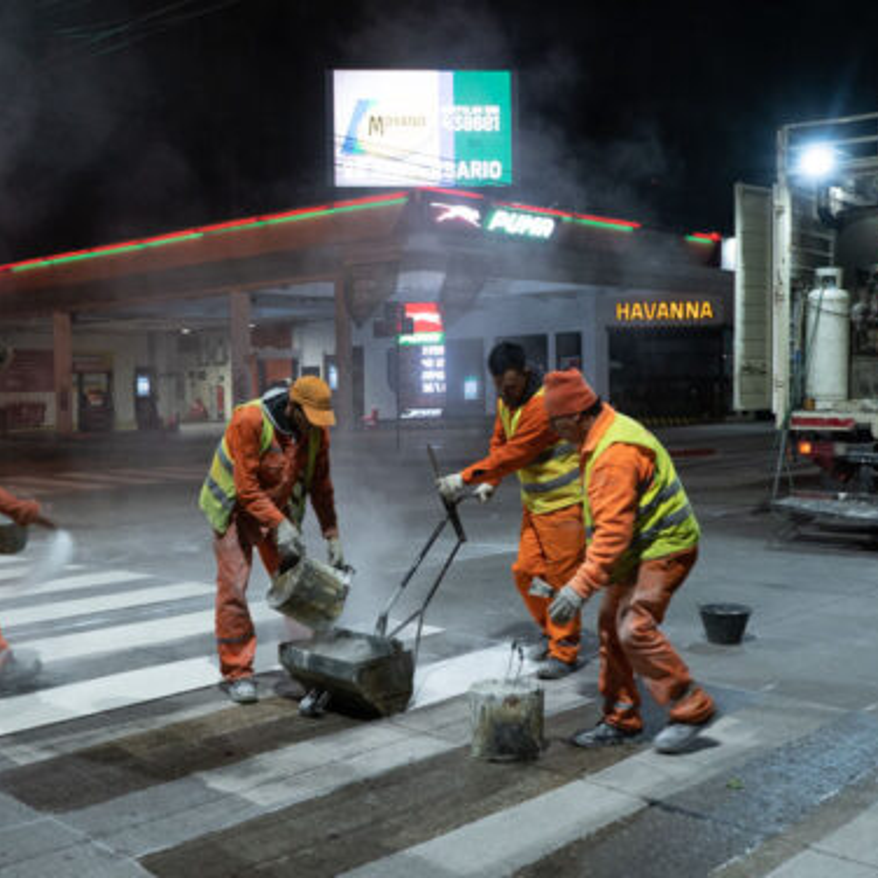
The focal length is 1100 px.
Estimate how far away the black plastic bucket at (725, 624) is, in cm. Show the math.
Opposite edges: (698, 615), (751, 615)
Real span: about 30.2 cm
Span in pixels = 751 - 698 = 53 px
Depth = focal length * real span / span in pixels = 1100 * 30.2 / 53 = 626.8 cm
